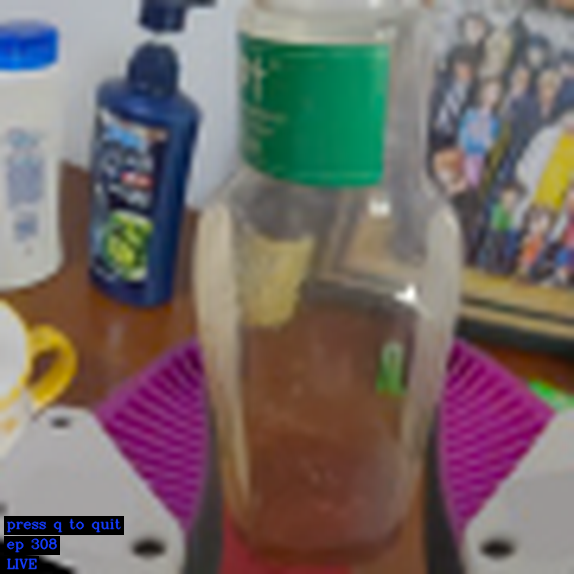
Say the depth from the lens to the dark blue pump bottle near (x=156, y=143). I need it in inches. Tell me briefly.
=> Roughly 13.7 inches.
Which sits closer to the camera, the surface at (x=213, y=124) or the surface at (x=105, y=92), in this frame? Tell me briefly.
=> That would be the surface at (x=105, y=92).
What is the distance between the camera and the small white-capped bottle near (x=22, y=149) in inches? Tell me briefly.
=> The depth is 13.5 inches.
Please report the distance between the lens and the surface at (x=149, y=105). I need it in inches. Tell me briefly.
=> Estimated at 13.4 inches.
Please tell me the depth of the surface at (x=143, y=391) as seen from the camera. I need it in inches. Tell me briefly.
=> Estimated at 4.6 inches.
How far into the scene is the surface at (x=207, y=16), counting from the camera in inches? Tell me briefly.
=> Roughly 18.6 inches.
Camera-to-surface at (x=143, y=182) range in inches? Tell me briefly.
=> Roughly 14.4 inches.
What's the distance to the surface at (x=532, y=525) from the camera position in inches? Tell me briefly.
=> The camera is 3.0 inches from the surface at (x=532, y=525).
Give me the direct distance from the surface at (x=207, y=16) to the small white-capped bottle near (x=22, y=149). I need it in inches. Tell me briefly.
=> It comes to 9.2 inches.
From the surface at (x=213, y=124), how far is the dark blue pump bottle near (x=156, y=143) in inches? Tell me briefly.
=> The distance is about 7.8 inches.
